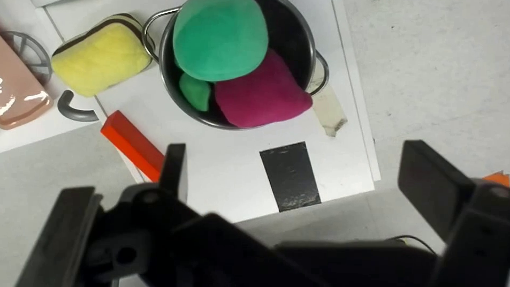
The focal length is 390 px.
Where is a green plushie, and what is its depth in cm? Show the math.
Location: (195, 89)
Opposite edges: (179, 86), (209, 99)
Size in the image = √((209 − 179)² + (99 − 86)²) = 33 px
True size ≈ 2.8 cm
Depth = focal length × true size / size in the image = 390 × 2.8 / 33 = 33.1 cm
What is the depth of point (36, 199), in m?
1.563
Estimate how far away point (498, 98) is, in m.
1.220
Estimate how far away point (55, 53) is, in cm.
33.3
